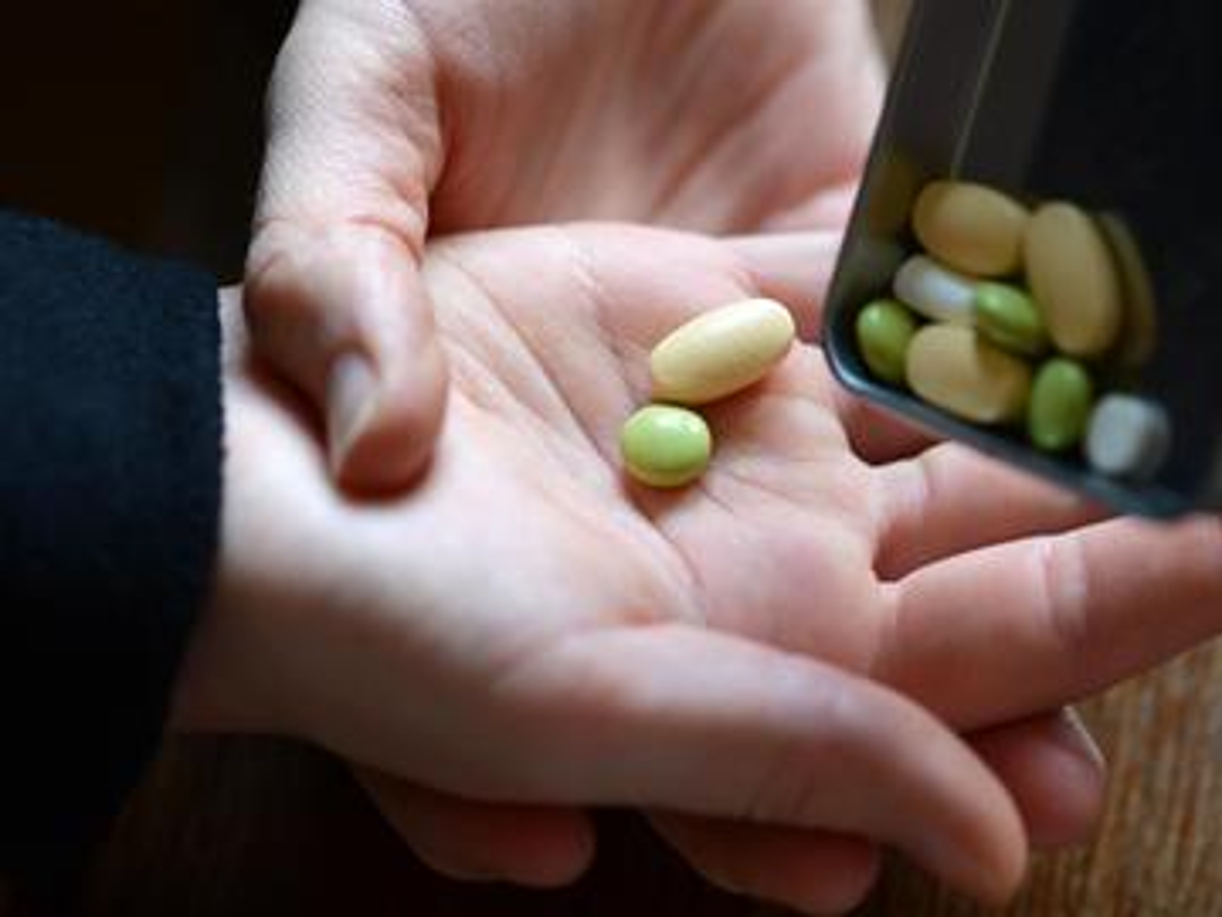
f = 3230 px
Query: What's the oval pill @ <1074, 280>'s width in inches? Answer in JSON.
Result: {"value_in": 0.4}
